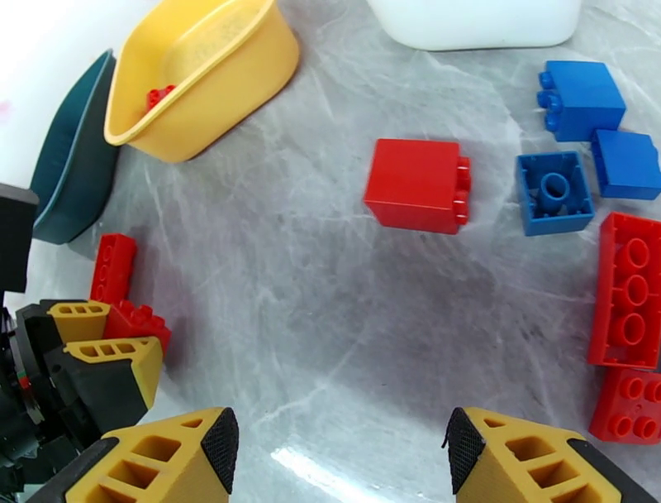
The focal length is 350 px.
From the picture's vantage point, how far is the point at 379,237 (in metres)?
0.17

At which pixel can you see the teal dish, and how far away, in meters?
[71,165], 0.234 meters

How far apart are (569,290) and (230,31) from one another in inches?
14.09

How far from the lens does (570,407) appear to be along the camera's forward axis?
116 mm

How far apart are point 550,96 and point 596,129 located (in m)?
0.03

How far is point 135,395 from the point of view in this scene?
5.75 inches

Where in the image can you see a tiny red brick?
(160, 97)

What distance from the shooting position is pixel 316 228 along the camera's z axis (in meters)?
0.19

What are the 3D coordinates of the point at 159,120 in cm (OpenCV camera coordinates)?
(-11.4, -8.4, 18.7)

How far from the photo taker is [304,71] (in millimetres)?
228

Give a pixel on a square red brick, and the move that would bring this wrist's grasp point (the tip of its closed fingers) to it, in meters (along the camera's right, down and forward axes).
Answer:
[417,186], offset (0.030, -0.076, 0.049)

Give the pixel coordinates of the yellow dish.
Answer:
[240,83]

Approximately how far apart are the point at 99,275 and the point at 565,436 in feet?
0.97

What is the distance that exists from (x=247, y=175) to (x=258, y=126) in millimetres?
40

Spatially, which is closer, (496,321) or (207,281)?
(496,321)

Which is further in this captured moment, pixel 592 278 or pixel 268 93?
pixel 268 93

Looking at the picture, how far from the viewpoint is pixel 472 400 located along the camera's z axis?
13.6 centimetres

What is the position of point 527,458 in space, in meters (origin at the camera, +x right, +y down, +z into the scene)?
(0.050, 0.054, 0.069)

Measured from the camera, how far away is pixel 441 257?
158 mm

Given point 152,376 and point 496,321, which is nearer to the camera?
point 496,321

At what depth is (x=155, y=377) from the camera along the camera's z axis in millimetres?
166
